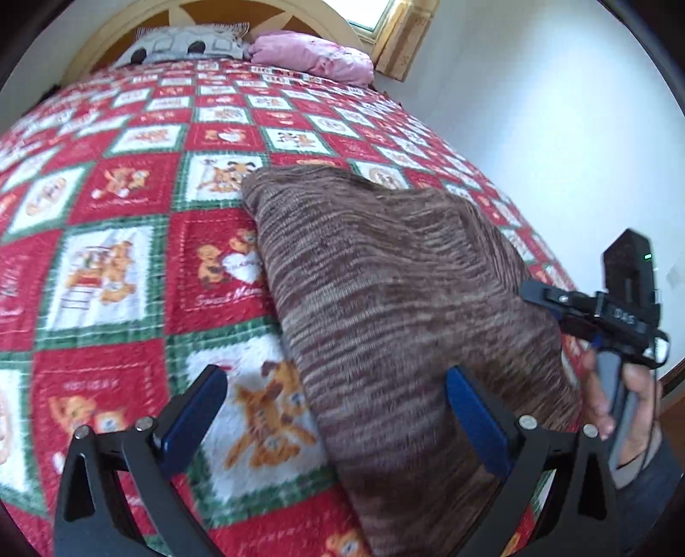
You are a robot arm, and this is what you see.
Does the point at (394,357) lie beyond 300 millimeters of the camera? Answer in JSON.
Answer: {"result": false}
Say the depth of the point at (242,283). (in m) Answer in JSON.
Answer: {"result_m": 0.147}
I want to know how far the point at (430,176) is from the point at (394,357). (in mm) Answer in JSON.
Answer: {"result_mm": 386}
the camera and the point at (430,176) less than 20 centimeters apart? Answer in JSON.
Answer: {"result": false}
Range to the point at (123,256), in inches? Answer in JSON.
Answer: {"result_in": 4.9}
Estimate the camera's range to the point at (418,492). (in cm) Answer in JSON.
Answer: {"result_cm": 8.1}
